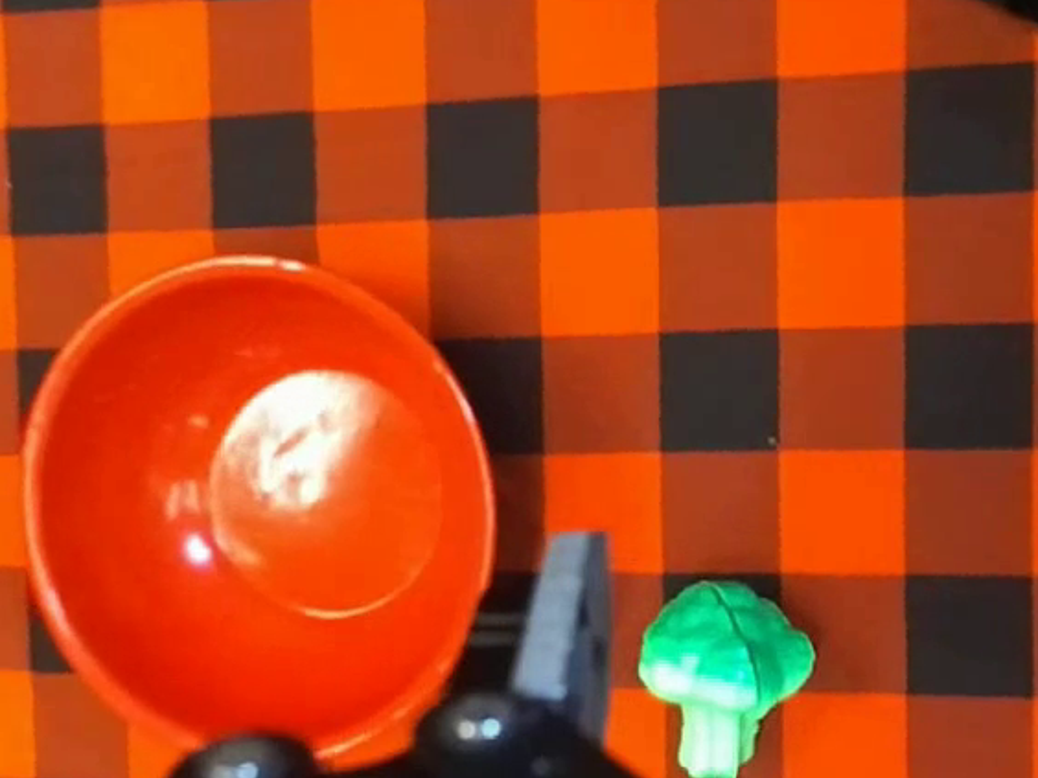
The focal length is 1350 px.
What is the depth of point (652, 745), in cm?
45.4
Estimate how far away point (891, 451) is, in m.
0.434
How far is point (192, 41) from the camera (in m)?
0.476
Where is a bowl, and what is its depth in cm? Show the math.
Location: (254, 458)
Edge pixels: (26, 507), (492, 507)
Span in the image = 492 - 26 = 466 px
True span ≈ 15.6 cm
Distance = focal length * true span / span in the image = 1350 * 15.6 / 466 = 45.2 cm
